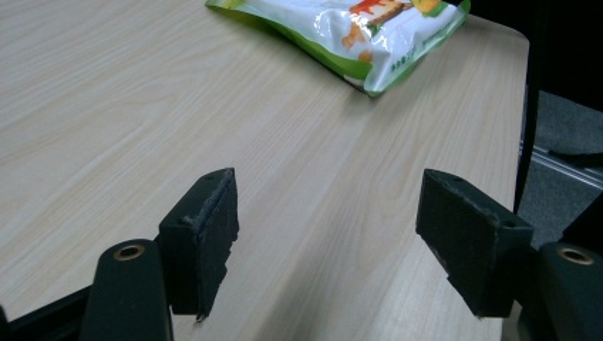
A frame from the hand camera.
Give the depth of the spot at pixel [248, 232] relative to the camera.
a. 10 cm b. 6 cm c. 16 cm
c
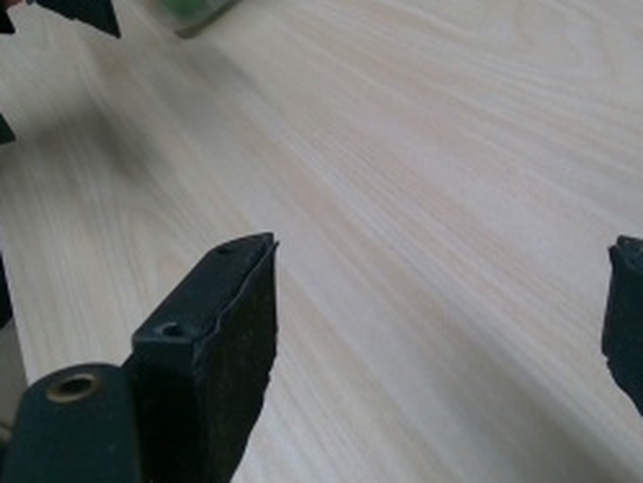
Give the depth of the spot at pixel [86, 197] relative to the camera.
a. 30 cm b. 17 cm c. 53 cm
a
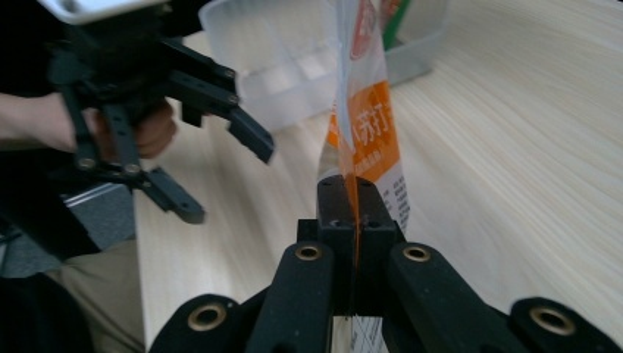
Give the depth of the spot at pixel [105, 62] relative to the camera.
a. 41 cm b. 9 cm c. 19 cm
c
